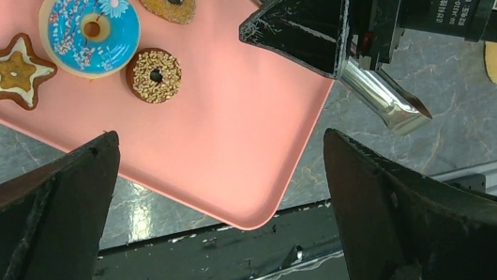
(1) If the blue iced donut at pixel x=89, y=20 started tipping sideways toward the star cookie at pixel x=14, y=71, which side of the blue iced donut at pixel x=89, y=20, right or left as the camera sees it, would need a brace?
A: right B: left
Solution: B
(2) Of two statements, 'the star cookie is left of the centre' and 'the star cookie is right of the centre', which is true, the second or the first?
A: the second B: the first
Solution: B
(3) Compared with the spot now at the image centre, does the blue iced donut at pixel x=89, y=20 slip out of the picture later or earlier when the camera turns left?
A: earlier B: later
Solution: B
